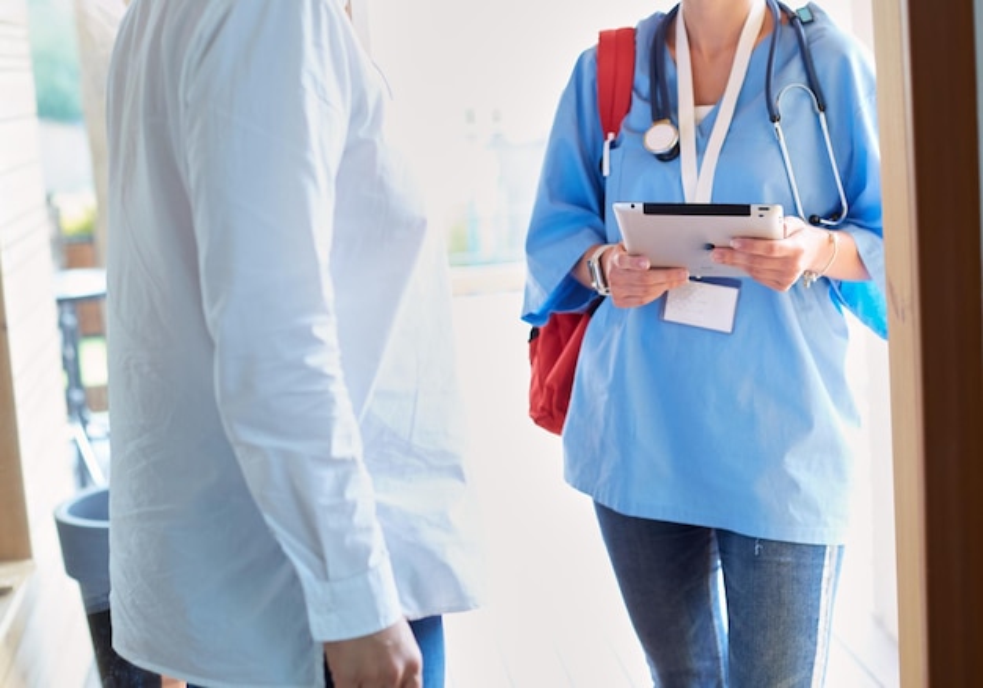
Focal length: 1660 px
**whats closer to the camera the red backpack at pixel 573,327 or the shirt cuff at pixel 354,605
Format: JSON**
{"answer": "shirt cuff"}

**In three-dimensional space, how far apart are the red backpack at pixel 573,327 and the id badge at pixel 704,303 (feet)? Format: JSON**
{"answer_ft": 1.1}

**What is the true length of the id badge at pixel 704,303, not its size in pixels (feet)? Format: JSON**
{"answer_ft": 0.3}

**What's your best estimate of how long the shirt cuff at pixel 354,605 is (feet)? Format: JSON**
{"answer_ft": 0.3}

